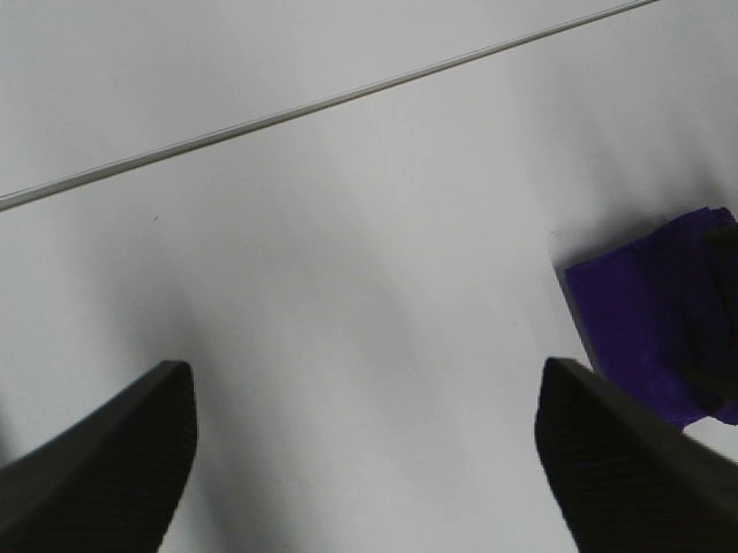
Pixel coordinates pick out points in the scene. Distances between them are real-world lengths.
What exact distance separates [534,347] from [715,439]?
138 millimetres

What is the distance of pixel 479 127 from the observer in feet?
1.260

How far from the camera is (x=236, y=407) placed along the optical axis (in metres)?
0.316

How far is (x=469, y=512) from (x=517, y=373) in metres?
0.085

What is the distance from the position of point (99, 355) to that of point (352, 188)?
17.2 centimetres

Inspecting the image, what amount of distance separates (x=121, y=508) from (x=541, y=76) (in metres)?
0.389

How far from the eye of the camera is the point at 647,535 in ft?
0.265

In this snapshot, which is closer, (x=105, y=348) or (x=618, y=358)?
(x=105, y=348)

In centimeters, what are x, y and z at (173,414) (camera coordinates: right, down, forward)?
(-3.6, 3.0, 10.7)

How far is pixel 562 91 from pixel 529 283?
0.468 ft

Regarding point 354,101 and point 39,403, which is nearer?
point 39,403

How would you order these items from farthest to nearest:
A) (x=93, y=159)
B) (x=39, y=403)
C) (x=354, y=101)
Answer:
(x=354, y=101) → (x=93, y=159) → (x=39, y=403)

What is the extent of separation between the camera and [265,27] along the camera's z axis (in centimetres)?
36.8

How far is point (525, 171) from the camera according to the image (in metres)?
0.384

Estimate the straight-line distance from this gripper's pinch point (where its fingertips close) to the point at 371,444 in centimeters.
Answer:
22.0

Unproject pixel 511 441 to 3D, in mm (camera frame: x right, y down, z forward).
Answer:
(86, 114, 342)

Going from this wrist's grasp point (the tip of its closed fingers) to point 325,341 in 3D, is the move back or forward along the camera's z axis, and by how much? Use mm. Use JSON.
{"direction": "forward", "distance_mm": 213}

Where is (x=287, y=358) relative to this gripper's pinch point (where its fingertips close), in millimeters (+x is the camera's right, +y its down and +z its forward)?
(-45, 30, 206)

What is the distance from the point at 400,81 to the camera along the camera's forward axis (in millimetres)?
382

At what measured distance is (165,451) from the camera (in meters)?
0.104

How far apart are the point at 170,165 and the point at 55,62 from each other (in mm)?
89

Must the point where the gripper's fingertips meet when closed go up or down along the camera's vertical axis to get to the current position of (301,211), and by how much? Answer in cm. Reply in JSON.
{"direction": "up", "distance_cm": 5.6}

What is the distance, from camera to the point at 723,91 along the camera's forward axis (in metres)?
0.434

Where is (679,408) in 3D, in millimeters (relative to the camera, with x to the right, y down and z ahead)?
(196, 99, 361)

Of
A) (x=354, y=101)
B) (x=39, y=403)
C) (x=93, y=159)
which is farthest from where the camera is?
(x=354, y=101)

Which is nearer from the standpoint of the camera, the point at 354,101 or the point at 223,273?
the point at 223,273

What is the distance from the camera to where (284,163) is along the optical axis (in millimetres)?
352
